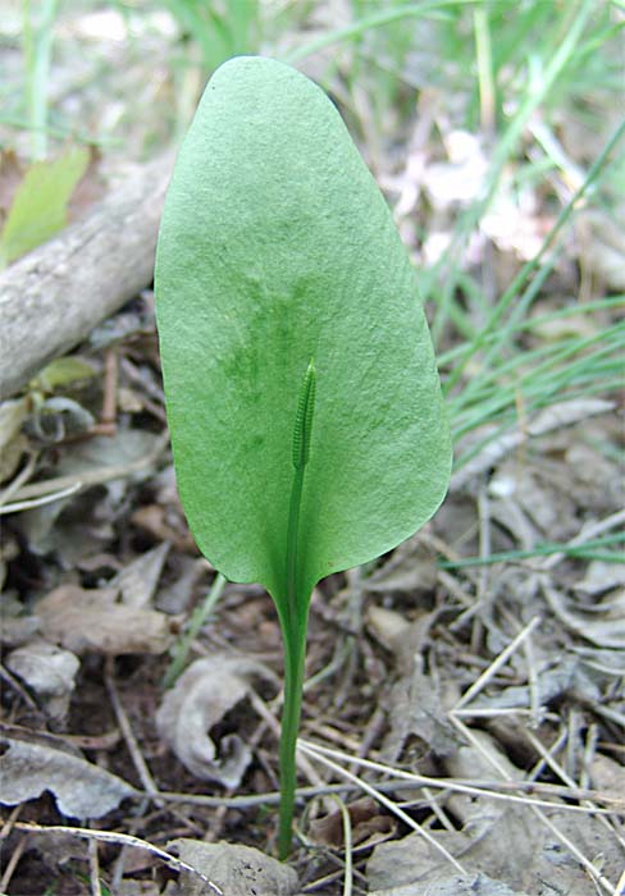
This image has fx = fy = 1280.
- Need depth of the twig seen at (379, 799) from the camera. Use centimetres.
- Looks like 19.8 centimetres.
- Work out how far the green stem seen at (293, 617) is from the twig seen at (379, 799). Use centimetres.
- Just about 3.6 centimetres.
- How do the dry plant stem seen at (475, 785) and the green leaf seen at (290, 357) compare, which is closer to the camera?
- Pretty sure it's the green leaf.
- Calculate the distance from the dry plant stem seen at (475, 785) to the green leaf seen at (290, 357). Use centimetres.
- Just about 7.5 centimetres.
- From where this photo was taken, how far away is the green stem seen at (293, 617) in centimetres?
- The green stem seen at (293, 617) sits about 18.4 centimetres away.
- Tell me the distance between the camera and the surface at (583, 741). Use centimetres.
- Its depth is about 21.1 centimetres.
